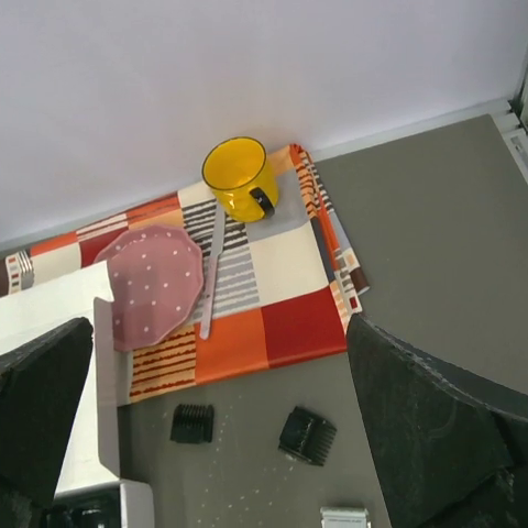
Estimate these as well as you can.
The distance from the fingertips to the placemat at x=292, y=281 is 15.9 inches.
